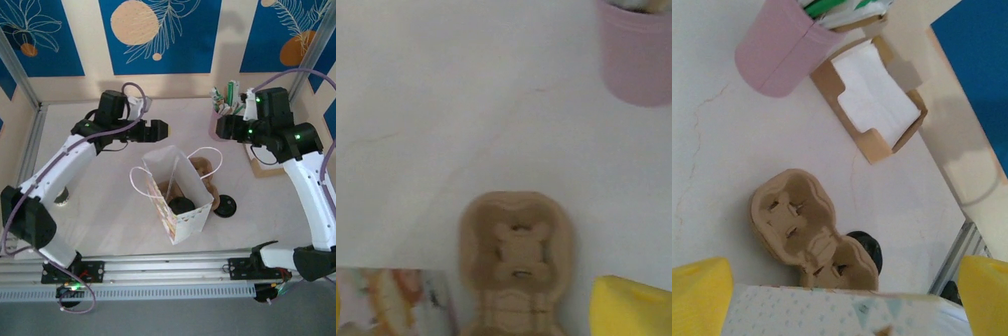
What's the lateral misalignment of the cardboard cup carrier near (516, 247) relative to the jaws? A rough figure will do.
Answer: right 2 in
Depth of the cardboard cup carrier near (516, 247) from the viewer? A rough figure will do.
Answer: 16 in
